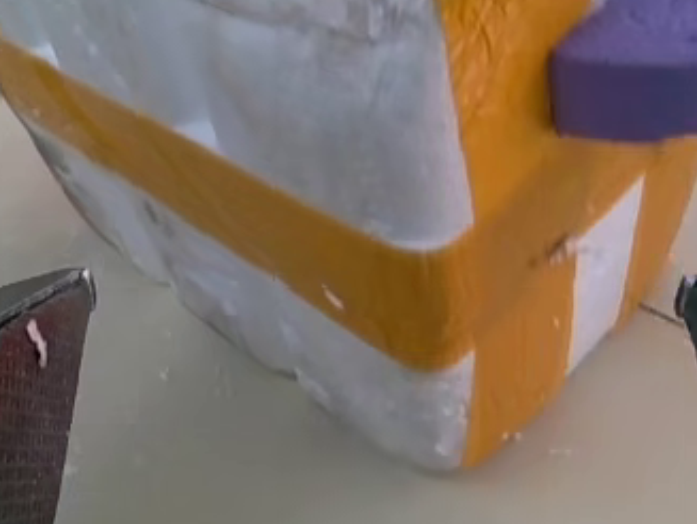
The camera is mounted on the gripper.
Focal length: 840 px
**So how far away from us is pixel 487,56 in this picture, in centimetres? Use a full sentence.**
The range from the camera to pixel 487,56 is 14.8 cm.

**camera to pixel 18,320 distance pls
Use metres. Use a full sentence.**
Along the camera's viewing axis, pixel 18,320 is 0.080 m out.

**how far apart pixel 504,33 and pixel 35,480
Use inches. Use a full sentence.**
In the real scene, pixel 504,33 and pixel 35,480 are separated by 4.2 in, point to point.

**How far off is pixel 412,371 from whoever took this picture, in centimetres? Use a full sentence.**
The z-distance from the camera to pixel 412,371 is 23.3 cm.

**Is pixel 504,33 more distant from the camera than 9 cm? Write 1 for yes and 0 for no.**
1

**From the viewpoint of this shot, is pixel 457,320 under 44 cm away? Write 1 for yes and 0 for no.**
1

